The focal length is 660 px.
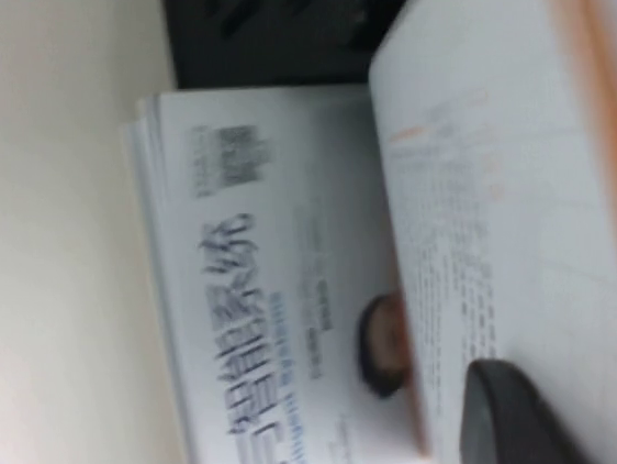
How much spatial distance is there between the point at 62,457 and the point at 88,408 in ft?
0.073

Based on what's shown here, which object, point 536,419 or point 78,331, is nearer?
point 536,419

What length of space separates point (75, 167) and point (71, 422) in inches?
4.30

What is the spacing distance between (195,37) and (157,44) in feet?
0.107

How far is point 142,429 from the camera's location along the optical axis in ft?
0.993

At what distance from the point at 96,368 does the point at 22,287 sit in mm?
49

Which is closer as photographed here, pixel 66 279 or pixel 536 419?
pixel 536 419

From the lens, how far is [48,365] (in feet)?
0.892

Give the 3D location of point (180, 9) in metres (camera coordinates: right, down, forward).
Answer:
(-0.058, -0.101, 0.302)

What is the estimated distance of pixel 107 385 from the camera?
291 mm

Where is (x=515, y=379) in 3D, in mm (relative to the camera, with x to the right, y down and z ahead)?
(31, 23, 102)

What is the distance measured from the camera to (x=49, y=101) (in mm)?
283

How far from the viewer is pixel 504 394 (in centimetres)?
9.7

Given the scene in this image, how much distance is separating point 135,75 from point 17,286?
112 millimetres

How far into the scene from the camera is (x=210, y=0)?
28.5cm

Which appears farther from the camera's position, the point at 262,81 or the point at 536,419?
the point at 262,81

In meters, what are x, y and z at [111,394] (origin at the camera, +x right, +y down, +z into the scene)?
(-0.088, 0.072, 0.293)

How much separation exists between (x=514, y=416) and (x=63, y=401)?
230 millimetres

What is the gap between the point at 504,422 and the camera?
8.9 cm

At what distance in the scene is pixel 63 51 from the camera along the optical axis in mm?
290

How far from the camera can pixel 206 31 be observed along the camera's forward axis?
0.291 meters
